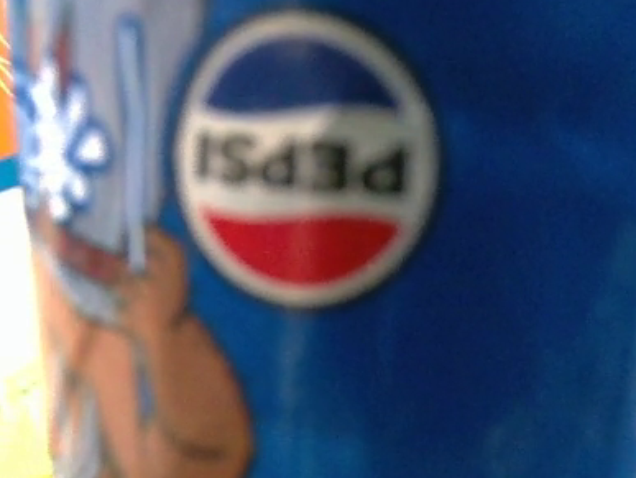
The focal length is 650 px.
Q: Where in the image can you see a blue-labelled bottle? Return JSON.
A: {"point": [506, 255]}
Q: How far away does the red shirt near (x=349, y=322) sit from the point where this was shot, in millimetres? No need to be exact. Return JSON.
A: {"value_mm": null}
